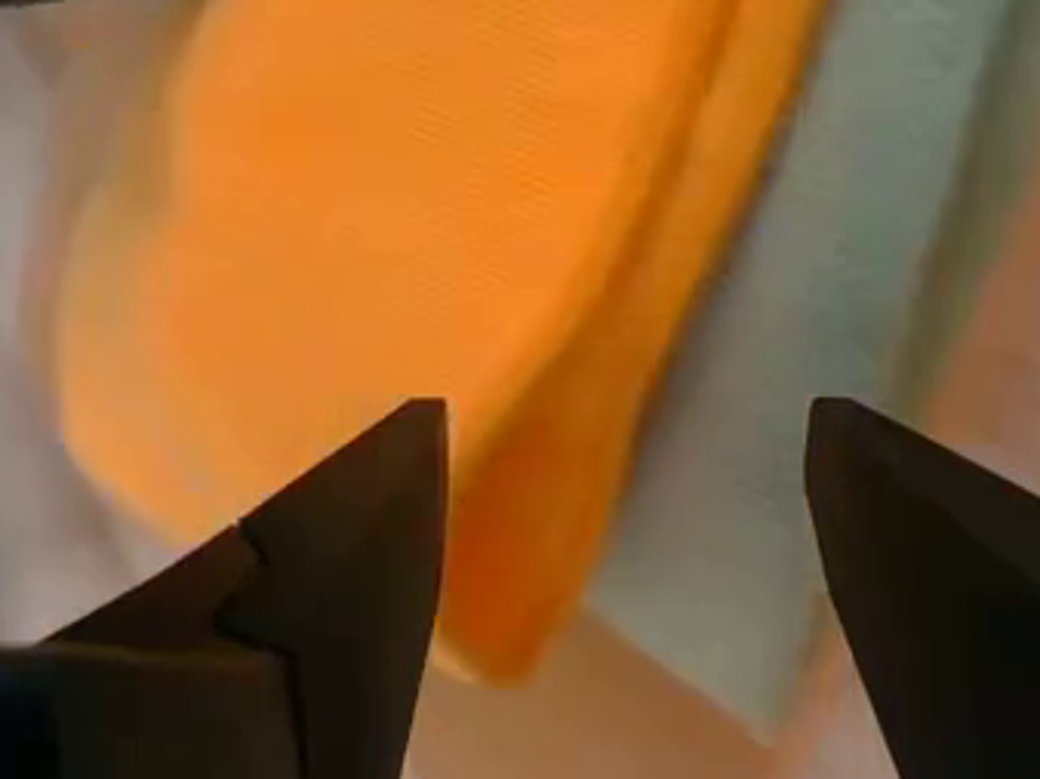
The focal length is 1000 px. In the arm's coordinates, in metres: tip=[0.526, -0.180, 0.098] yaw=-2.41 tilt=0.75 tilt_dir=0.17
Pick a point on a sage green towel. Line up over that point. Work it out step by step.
Sage green towel: pixel (924, 232)
Where the gripper would land: (903, 377)
Gap right in the picture ≈ 0.004 m
Gap up in the picture ≈ 0.024 m
Picture right, in the arm's axes = (cos(yaw), sin(yaw)) = (cos(-2.41), sin(-2.41)) = (-0.744, -0.668)
Picture up, in the arm's axes = (-sin(yaw), cos(yaw)) = (0.668, -0.744)
Move = gap right * picture right + gap up * picture up = 0.004 * (-0.744, -0.668) + 0.024 * (0.668, -0.744) = (0.013, -0.021) m
Goal = tip + move = (0.526, -0.180) + (0.013, -0.021) = (0.539, -0.201) m
Distance to move = sqrt(0.013^2 + (-0.021)^2) = 0.025 m
Lined up already (within 0.02 m)? 0.025 >= 0.02, so no
